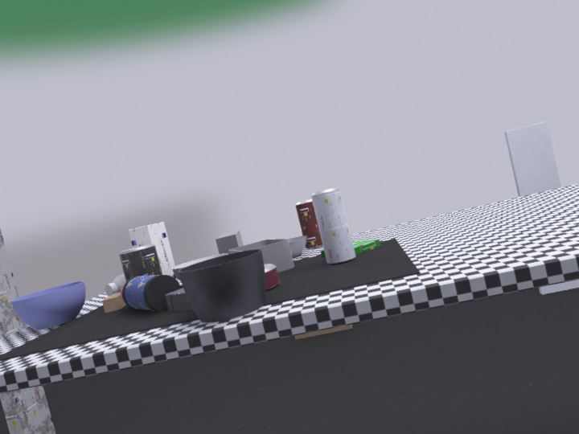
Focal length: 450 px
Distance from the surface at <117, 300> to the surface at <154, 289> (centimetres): 19.3 centimeters
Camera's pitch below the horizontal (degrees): 2°
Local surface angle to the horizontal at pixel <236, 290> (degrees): 80°
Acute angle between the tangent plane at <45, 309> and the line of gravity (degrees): 17°
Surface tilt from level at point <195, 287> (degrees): 84°
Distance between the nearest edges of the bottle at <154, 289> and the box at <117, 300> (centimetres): 1.9 centimeters
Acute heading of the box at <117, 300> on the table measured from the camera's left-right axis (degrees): 88°
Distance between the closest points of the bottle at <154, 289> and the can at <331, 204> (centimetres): 26.1 centimeters
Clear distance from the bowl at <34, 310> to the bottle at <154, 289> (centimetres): 9.7 centimeters
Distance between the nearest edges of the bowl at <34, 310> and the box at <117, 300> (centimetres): 4.9 centimeters
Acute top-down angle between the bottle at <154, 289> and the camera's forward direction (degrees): 39°
